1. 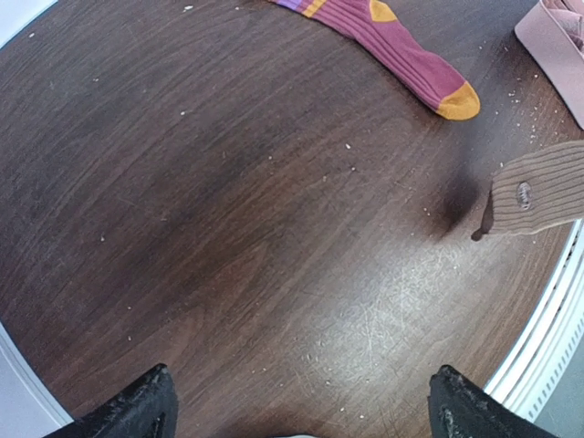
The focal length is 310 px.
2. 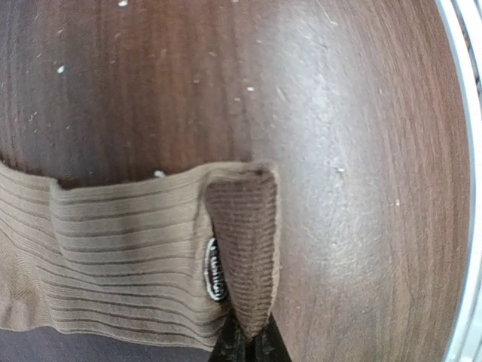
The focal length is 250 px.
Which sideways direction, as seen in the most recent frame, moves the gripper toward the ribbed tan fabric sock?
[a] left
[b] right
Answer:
a
